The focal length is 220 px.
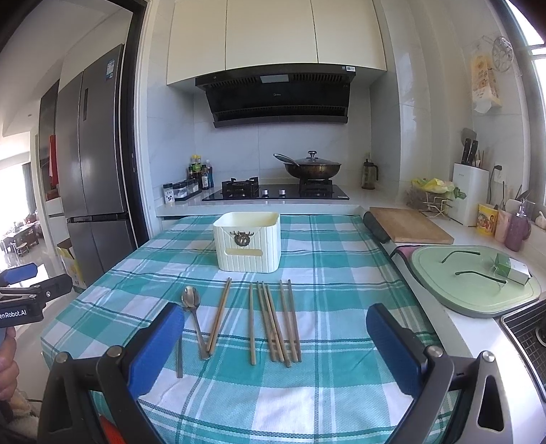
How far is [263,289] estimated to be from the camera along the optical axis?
0.477 metres

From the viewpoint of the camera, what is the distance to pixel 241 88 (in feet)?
3.849

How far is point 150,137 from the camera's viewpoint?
985mm

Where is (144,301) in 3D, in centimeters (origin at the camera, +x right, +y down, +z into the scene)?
(-30.2, 18.2, 43.1)

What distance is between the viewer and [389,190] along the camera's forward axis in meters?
1.087

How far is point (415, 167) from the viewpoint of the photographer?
3.014ft

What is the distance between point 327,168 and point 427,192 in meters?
0.523

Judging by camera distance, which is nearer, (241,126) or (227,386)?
(227,386)

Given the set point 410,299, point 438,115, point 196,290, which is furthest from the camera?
point 438,115

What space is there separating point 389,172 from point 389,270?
77.1cm

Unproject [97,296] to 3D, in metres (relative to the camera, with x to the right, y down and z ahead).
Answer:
(-0.470, 0.187, 0.426)

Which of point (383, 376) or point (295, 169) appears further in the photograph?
point (295, 169)

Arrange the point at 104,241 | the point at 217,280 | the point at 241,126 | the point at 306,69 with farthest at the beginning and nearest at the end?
the point at 241,126 > the point at 104,241 > the point at 306,69 > the point at 217,280

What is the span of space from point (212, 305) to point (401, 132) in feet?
3.528

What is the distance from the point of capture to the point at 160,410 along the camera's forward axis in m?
0.186

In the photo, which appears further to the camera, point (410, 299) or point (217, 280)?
point (217, 280)

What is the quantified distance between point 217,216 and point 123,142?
0.660m

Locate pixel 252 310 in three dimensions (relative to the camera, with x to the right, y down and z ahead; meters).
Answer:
(-0.041, 0.175, 0.411)

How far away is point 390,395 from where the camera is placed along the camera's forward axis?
0.201 meters

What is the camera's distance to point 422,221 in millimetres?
647

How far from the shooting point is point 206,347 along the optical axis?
0.318 metres

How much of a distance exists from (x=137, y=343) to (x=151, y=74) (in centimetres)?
133.3

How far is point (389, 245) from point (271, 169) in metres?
1.105
